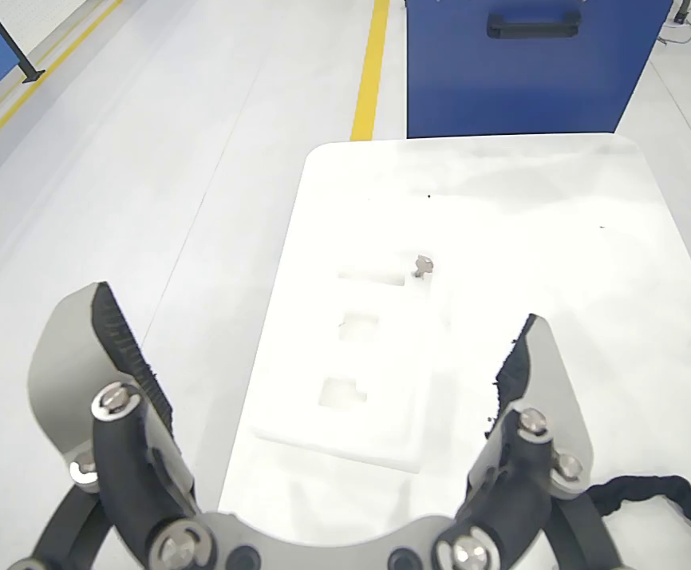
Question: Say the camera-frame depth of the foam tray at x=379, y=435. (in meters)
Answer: Around 0.412 m.

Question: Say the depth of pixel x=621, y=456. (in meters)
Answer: Around 0.408 m.

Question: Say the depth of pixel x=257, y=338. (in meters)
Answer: Around 1.244 m.

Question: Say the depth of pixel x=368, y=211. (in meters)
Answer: Around 0.661 m.

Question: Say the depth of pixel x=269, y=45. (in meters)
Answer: Around 2.346 m.

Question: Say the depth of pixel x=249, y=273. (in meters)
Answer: Around 1.390 m.

